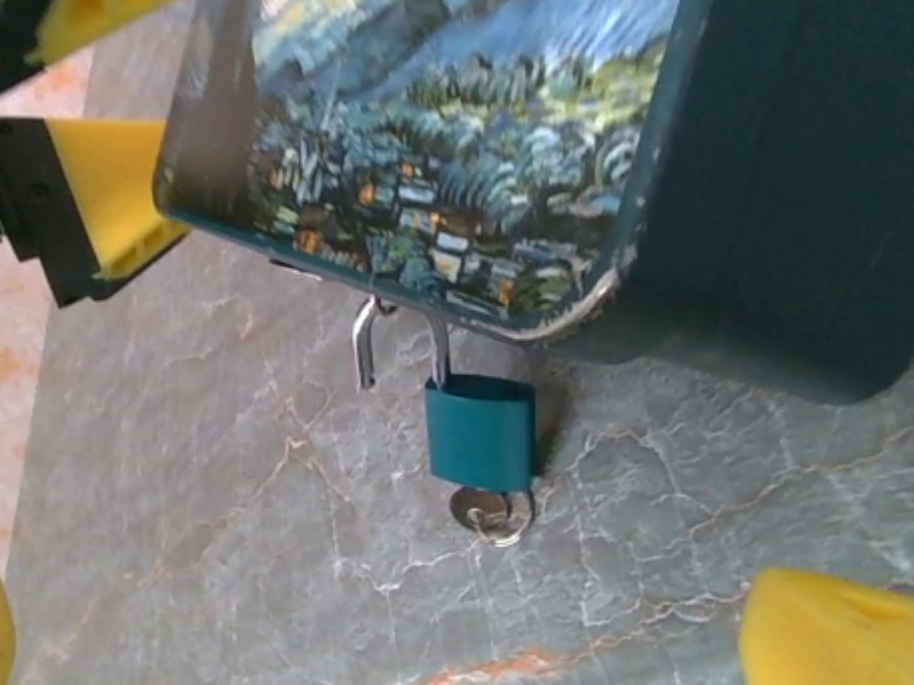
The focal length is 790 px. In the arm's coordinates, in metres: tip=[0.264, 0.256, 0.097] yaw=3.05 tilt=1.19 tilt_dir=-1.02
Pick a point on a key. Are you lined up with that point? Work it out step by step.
Key: pixel (490, 513)
Going straight down, the gripper lands at: (761, 613)
Offset right in the image ≈ -0.064 m
Offset up in the image ≈ 0.024 m
Image right, in the arm's axes = (cos(yaw), sin(yaw)) = (cos(3.05), sin(3.05)) = (-0.996, 0.091)
Image up, in the arm's axes = (-sin(yaw), cos(yaw)) = (-0.091, -0.996)
Move = offset right × image right + offset up × image up = -0.064 × (-0.996, 0.091) + 0.024 × (-0.091, -0.996) = (0.062, -0.030) m
Target = tip + move = (0.264, 0.256) + (0.062, -0.030) = (0.326, 0.226) m
Distance to move = √(0.062² + (-0.030)²) = 0.069 m
Lined up (within 0.02 m)? 0.069 ≥ 0.02, so no
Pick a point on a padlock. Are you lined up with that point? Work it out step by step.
Padlock: pixel (480, 427)
Going straight down, the gripper lands at: (761, 613)
Offset right in the image ≈ -0.046 m
Offset up in the image ≈ 0.039 m
Image right, in the arm's axes = (cos(yaw), sin(yaw)) = (cos(3.05), sin(3.05)) = (-0.996, 0.091)
Image up, in the arm's axes = (-sin(yaw), cos(yaw)) = (-0.091, -0.996)
Move = offset right × image right + offset up × image up = -0.046 × (-0.996, 0.091) + 0.039 × (-0.091, -0.996) = (0.042, -0.043) m
Target = tip + move = (0.264, 0.256) + (0.042, -0.043) = (0.306, 0.213) m
Distance to move = √(0.042² + (-0.043)²) = 0.060 m
Lined up (within 0.02 m)? 0.060 ≥ 0.02, so no
